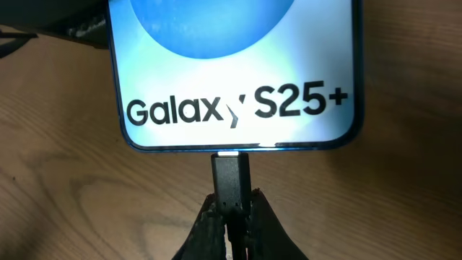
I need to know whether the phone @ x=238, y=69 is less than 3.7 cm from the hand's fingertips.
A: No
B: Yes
A

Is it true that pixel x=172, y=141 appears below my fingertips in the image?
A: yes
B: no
B

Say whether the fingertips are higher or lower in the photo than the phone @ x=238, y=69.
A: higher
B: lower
B

